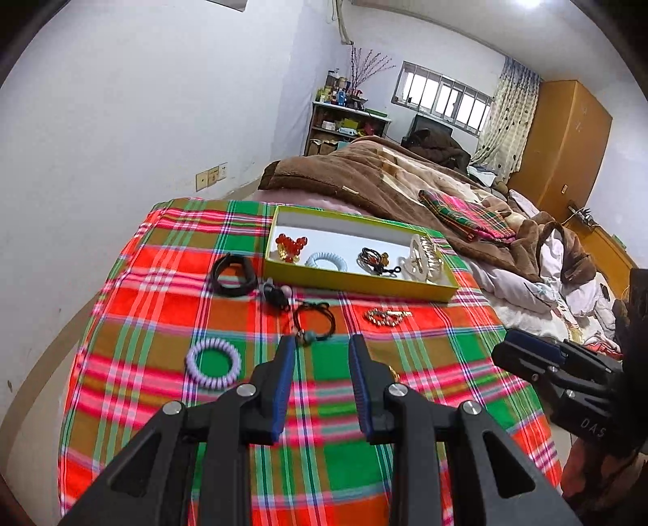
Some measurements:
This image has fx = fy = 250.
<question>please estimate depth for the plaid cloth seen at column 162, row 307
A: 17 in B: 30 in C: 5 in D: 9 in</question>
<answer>D</answer>
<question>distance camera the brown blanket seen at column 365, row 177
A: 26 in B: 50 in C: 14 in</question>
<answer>A</answer>
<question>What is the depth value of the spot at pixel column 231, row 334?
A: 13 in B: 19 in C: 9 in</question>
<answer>C</answer>
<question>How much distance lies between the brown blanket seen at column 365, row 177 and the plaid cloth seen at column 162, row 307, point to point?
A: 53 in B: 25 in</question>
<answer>B</answer>
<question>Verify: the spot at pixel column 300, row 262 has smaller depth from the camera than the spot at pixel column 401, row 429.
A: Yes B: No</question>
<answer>B</answer>
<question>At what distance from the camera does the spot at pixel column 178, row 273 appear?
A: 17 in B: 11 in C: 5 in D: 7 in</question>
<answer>B</answer>
